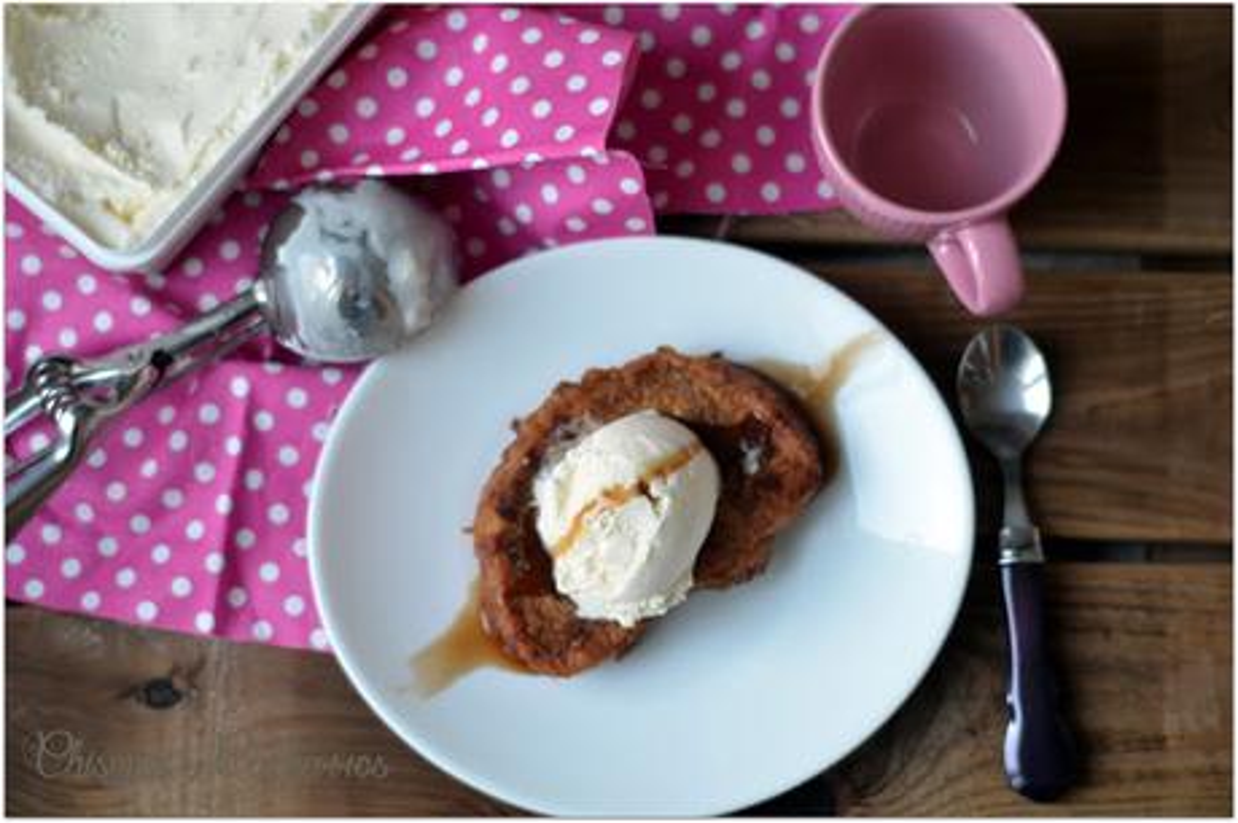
who is bigger, the spoon handle at (1032, 687) or the dessert on plate at (636, 504)?
1) the spoon handle
2) the dessert on plate
=> 2) the dessert on plate
who is bigger, the metal spoon at (1007, 434) or the spoon bowl at (1005, 388)?
1) the metal spoon
2) the spoon bowl
=> 1) the metal spoon
need width of the dessert on plate at (636, 504)
1) 2.9in
2) 1.7in
=> 1) 2.9in
Quick check: width of the spoon bowl at (1005, 388)?
1) 1.8in
2) 2.9in
3) 4.8in
4) 1.1in
=> 4) 1.1in
What distance separates the dessert on plate at (636, 504) from the camera?
1) 37.5in
2) 23.4in
=> 2) 23.4in
